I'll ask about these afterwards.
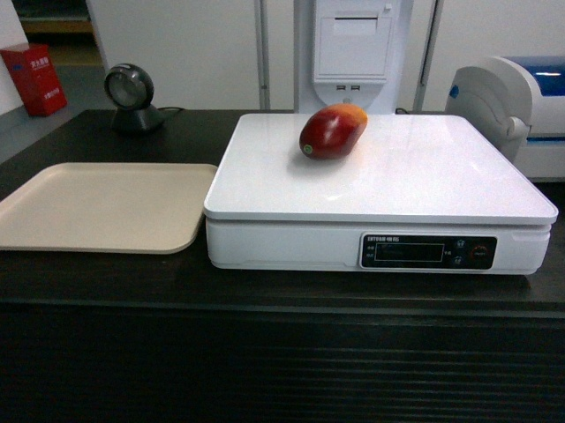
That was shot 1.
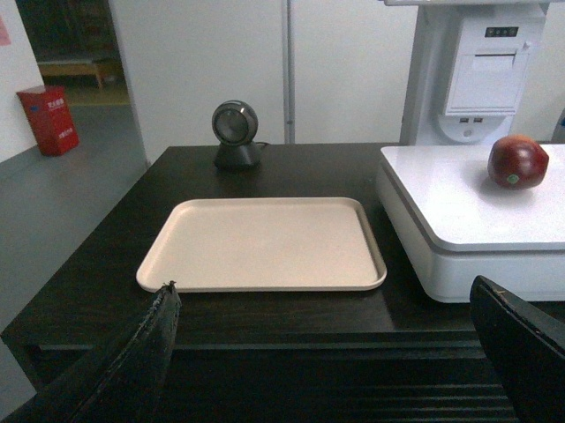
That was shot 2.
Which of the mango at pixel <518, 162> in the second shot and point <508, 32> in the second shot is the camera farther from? point <508, 32> in the second shot
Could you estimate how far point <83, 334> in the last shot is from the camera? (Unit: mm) approx. 371 millimeters
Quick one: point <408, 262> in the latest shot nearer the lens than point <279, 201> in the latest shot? yes
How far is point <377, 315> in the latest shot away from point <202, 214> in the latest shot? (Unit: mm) approx. 331 millimeters
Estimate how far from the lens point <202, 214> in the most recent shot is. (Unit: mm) approx. 583 millimeters
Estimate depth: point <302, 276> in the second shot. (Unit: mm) approx. 436 millimeters
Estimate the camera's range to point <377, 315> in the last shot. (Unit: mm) approx. 383 millimeters
